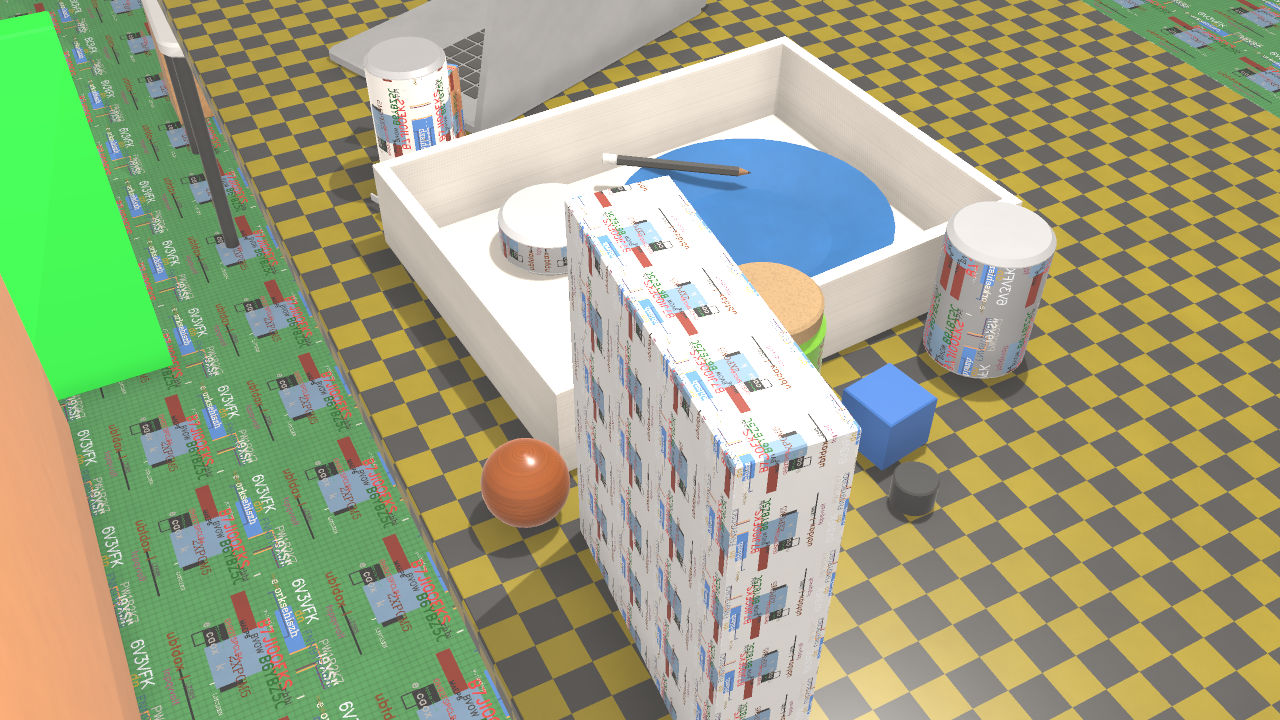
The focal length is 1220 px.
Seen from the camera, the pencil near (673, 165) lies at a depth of 40.6 in.
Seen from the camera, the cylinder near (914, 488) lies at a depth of 30.7 in.
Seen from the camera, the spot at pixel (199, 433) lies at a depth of 83.0 in.
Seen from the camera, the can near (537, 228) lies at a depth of 37.6 in.
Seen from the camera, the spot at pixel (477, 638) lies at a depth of 28.9 in.
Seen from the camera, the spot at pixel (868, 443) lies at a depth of 32.2 in.
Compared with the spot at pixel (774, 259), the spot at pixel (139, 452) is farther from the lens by 43.3 in.
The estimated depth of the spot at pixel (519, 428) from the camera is 33.4 in.
